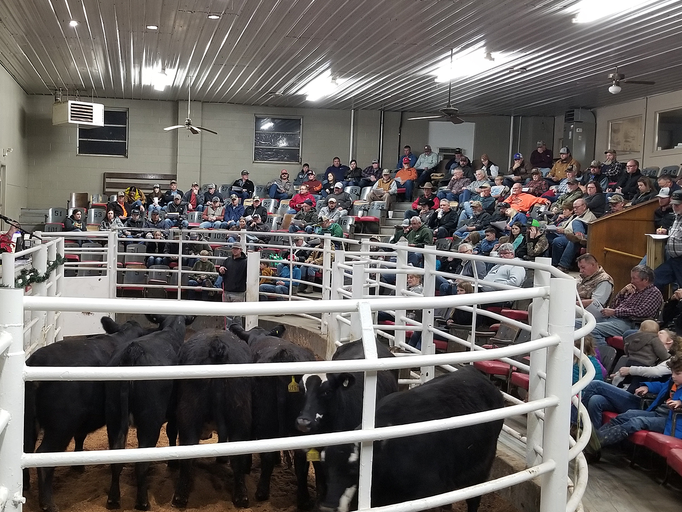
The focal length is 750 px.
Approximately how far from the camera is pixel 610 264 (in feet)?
41.3

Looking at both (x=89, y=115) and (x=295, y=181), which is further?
(x=295, y=181)

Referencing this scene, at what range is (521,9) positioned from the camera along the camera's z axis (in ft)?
39.5

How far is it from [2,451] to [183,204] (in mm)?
18037

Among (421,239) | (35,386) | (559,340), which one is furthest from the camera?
(421,239)

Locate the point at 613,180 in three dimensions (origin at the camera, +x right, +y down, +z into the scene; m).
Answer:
(5.77, -1.61, 16.91)

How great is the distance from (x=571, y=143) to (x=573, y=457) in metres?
20.8

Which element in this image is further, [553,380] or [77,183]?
[77,183]

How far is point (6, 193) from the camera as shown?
1802cm

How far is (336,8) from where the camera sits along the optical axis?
12.2 metres

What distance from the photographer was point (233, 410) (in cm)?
493

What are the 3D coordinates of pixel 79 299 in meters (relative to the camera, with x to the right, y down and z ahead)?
(-0.75, 0.13, 2.08)

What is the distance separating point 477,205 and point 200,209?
331 inches

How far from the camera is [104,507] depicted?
4.59 meters

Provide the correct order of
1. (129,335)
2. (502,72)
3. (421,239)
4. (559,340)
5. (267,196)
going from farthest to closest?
(267,196) > (502,72) > (421,239) > (129,335) > (559,340)

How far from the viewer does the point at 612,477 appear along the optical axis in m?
5.54

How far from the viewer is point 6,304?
1840mm

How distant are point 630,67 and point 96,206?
523 inches

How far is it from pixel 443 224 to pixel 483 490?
43.2ft

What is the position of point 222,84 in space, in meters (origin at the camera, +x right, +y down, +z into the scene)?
(-3.12, -4.50, 19.57)

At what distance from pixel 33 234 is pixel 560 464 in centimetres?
703

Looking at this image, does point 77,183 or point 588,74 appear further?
point 77,183

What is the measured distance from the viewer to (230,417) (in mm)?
4955
